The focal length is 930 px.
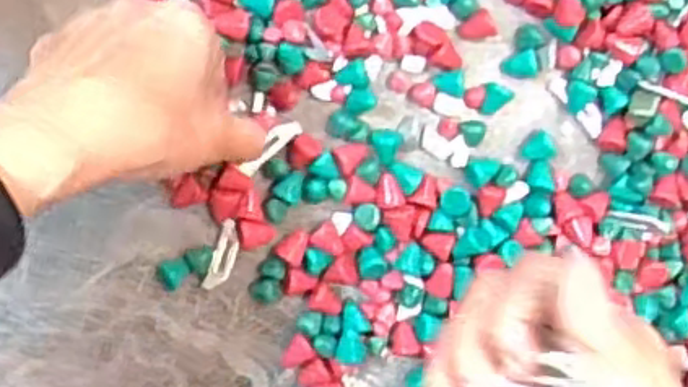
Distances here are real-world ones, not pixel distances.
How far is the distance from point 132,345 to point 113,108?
143 millimetres

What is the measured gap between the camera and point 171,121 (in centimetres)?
34.6

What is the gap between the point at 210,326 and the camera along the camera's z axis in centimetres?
44.3

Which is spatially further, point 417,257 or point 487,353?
point 417,257

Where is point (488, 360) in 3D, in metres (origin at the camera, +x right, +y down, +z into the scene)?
(0.047, 0.054, 0.297)

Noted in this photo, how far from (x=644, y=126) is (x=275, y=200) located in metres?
0.183

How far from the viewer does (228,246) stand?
17.52 inches

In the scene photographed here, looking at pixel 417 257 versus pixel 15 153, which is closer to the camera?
pixel 15 153

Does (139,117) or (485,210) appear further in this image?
(485,210)

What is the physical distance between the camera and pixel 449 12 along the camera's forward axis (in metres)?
0.445

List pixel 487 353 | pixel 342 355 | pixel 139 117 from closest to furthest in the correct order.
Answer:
pixel 487 353 → pixel 139 117 → pixel 342 355

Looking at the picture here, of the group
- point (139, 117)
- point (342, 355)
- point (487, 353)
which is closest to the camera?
point (487, 353)

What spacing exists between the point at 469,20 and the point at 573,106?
0.222 ft

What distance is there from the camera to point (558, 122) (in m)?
0.459

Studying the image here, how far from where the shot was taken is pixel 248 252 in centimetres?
44.9

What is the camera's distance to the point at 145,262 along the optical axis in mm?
442

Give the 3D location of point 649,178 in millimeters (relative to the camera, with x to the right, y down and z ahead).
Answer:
(149, -8, 451)

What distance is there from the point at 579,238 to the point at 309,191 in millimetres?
135

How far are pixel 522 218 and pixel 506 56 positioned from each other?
8.1cm

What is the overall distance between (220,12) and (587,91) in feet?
0.600

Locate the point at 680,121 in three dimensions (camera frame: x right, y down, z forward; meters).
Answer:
(0.166, -0.036, 0.456)

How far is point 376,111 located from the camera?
45.1 cm

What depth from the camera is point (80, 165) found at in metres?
0.317
